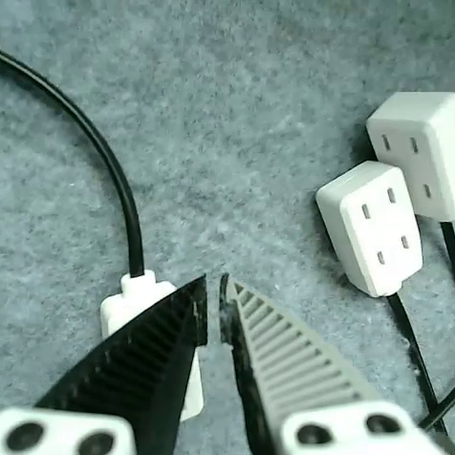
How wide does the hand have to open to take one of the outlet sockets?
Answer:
About 0.033 m
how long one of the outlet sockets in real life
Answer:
About 0.053 m
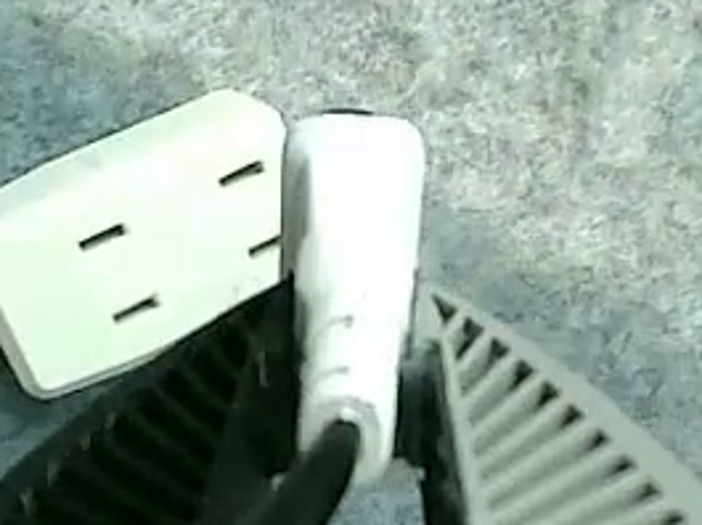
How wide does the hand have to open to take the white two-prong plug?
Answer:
About 0.012 m
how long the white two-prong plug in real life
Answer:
About 0.032 m
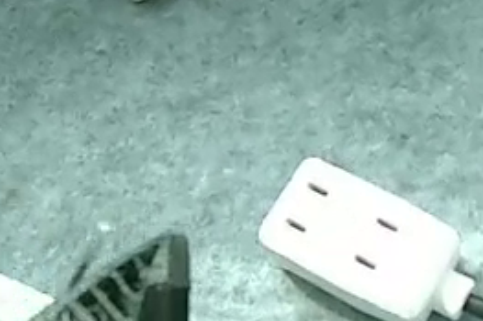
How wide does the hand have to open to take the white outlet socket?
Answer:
About 0.031 m
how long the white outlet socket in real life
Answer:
About 0.056 m
